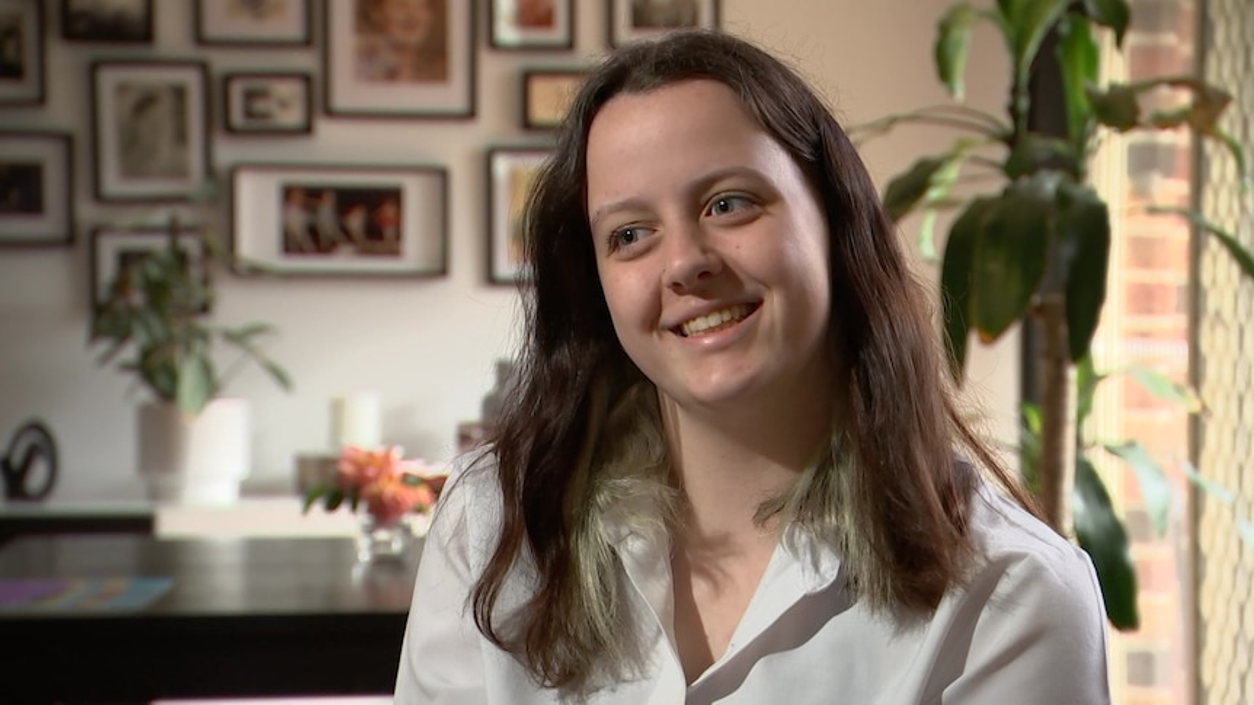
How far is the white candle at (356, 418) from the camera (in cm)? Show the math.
Edges: (362, 392), (362, 448)
Actual span ≈ 15.3 cm
Apparent span = 448 - 392 = 56 px
Focal length ≈ 1460 px
Depth = focal length * actual span / apparent span = 1460 * 15.3 / 56 = 398.9 cm
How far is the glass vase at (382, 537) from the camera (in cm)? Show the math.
Edges: (356, 538), (415, 538)
Actual span ≈ 10.6 cm
Apparent span = 415 - 356 = 59 px
Depth = focal length * actual span / apparent span = 1460 * 10.6 / 59 = 262.3 cm
